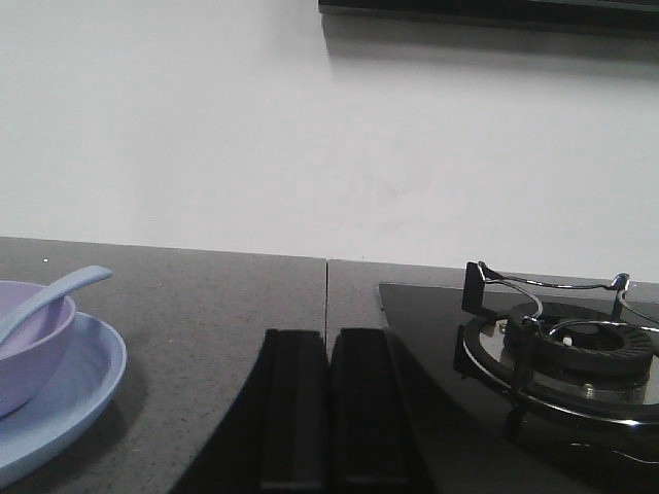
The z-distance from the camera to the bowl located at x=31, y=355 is 29 cm.
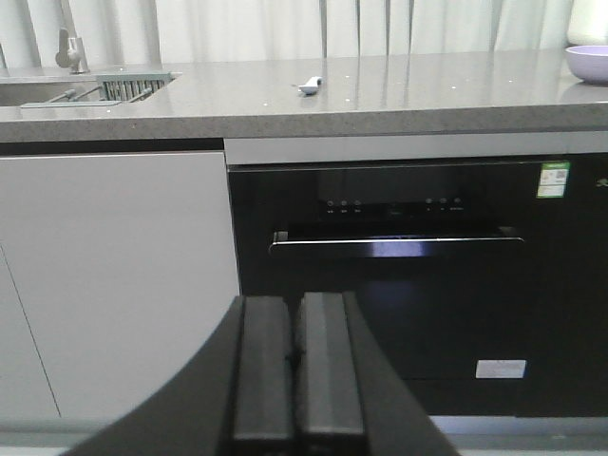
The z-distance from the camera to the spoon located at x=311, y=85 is 92 cm.
